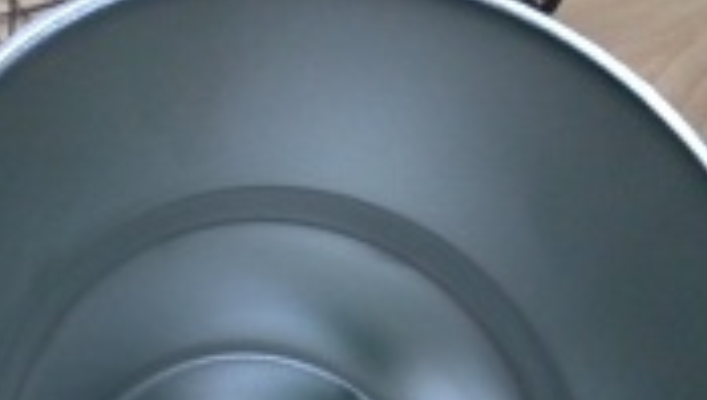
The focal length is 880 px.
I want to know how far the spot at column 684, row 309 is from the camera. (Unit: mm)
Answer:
88 mm
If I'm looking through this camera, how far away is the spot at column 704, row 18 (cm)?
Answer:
39.5 cm
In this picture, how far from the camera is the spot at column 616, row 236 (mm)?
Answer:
94 mm
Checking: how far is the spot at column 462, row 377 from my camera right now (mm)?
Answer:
110 mm
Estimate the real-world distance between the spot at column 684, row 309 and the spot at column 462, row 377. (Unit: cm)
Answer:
3.1 cm
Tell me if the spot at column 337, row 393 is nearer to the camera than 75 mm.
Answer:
no
